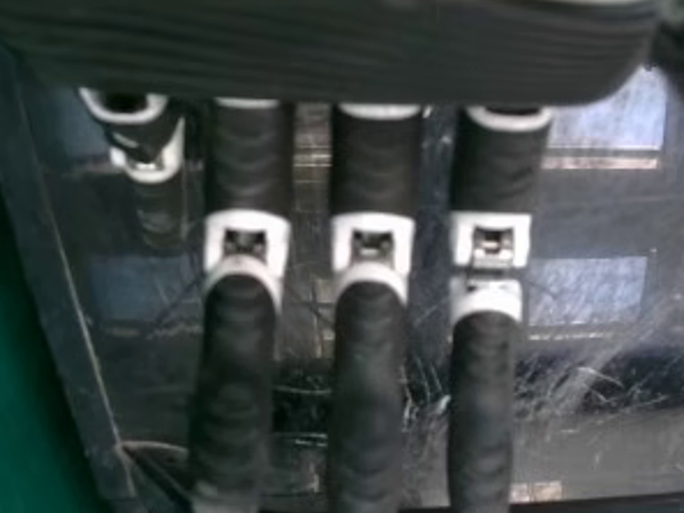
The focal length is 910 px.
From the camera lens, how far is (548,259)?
0.214 meters

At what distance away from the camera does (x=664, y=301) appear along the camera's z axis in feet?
0.719

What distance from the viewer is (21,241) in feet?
0.682

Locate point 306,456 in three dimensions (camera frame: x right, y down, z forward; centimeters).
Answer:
(-1.0, 5.6, 25.0)

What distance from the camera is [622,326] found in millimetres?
224

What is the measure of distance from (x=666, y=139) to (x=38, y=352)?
172 millimetres

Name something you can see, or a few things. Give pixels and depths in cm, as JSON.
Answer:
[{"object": "door handle", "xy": [662, 511], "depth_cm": 25.4}]

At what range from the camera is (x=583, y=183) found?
0.660ft

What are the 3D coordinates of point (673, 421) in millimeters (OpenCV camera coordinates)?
(92, 45, 241)

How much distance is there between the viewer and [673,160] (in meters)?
0.198

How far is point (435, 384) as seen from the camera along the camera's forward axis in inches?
9.21

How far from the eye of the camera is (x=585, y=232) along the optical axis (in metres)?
0.208
